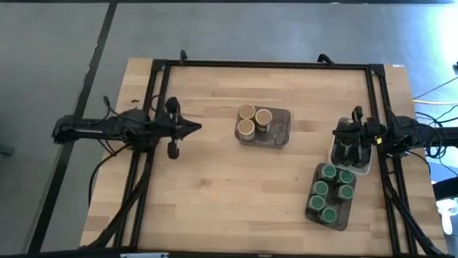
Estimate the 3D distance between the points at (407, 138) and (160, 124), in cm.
73.6
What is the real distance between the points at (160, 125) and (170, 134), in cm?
7.0
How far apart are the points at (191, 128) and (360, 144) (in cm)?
53.2
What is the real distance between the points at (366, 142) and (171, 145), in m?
0.601
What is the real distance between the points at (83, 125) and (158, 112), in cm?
25.7
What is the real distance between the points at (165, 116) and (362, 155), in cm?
59.3
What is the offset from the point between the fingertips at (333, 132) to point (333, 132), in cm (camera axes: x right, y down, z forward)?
0.3, 0.0, 0.2
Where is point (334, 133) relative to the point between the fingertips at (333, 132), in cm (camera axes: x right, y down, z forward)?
0.4, 0.2, -0.7
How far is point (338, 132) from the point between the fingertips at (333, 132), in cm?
1.6
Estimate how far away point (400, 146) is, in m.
0.908
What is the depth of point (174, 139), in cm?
87.2
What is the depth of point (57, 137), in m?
0.899
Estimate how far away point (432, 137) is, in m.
0.864
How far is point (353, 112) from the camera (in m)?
0.932
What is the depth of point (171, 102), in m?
0.891
